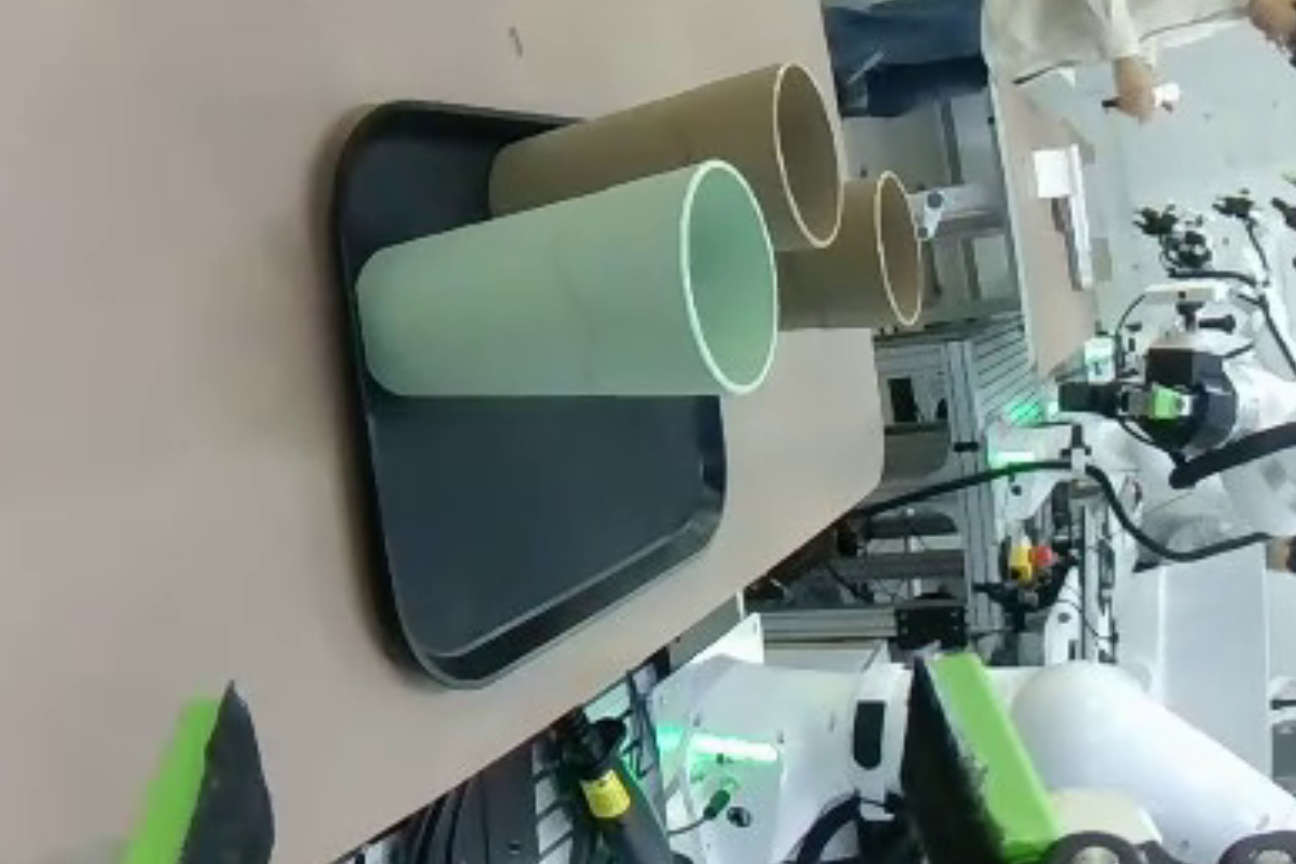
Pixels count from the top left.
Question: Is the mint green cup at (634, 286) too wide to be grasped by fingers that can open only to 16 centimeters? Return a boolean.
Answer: False

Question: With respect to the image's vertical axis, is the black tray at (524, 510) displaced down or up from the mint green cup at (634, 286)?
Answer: Down.

